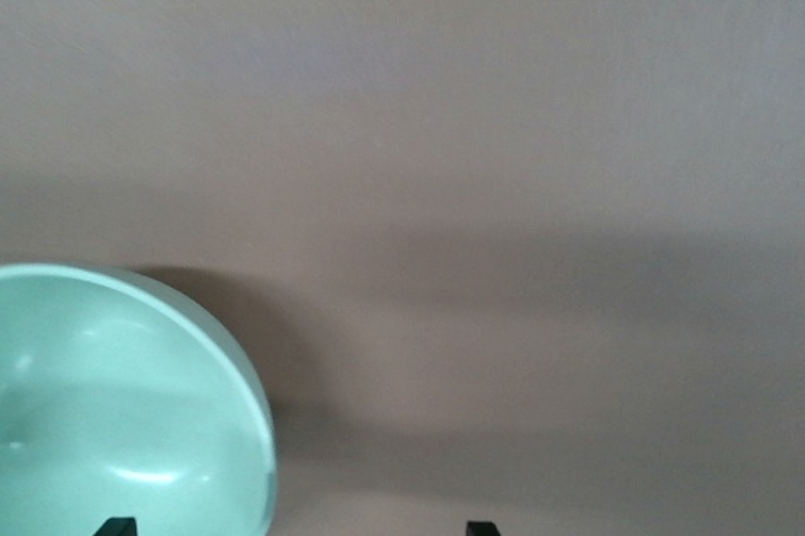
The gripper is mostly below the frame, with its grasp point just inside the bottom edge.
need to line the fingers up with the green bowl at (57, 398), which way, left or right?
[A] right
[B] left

[B]

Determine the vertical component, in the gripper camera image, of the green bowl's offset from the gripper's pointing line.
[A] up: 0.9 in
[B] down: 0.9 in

[A]

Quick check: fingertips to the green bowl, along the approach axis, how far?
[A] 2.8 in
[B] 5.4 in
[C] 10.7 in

[A]

